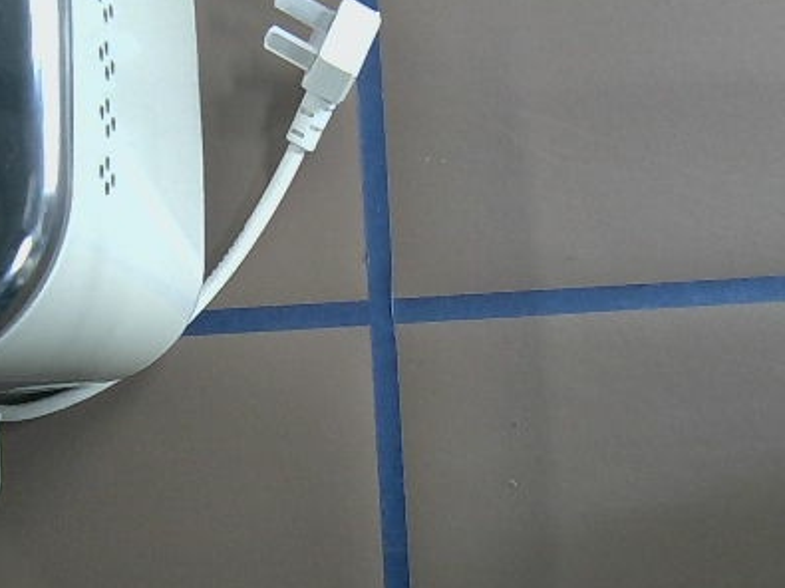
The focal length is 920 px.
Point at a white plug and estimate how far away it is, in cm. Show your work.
Position in the image: (342, 34)
Endpoints: (264, 42), (351, 85)
Apparent span = √((351 - 264)² + (85 - 42)²) = 97 px
Real span ≈ 3.5 cm
Depth = focal length · real span / apparent span = 920 · 3.5 / 97 = 33.2 cm
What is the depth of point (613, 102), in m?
0.357
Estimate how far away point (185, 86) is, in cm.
32.0
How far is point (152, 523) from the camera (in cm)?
36.5
